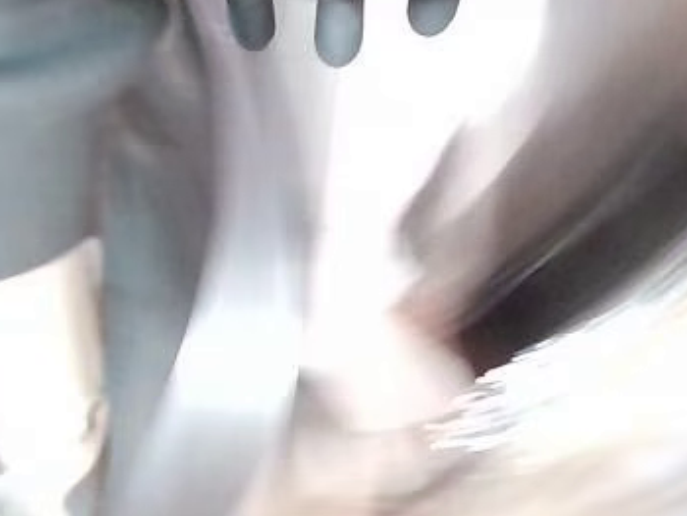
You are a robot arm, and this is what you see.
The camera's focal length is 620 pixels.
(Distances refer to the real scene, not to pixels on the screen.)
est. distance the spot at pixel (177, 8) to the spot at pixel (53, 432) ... 11.3 cm
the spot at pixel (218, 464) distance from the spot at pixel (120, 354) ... 4.3 cm
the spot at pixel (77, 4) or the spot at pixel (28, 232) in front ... the spot at pixel (77, 4)
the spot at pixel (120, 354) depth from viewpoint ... 16.9 cm
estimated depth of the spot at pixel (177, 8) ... 16.0 cm
